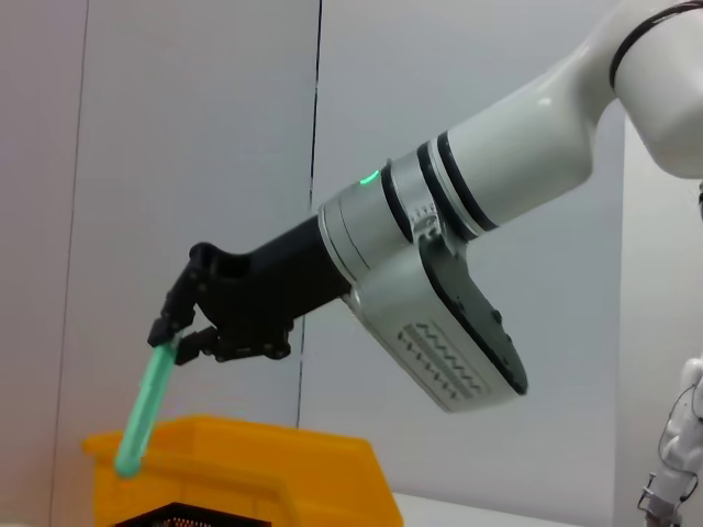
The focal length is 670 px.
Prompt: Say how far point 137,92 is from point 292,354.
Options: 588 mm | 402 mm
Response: 402 mm

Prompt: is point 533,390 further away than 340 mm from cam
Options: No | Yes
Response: Yes

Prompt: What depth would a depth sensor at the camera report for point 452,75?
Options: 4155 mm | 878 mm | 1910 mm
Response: 878 mm

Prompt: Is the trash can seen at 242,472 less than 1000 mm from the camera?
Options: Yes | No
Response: Yes

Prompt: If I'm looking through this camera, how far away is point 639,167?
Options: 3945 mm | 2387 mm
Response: 2387 mm

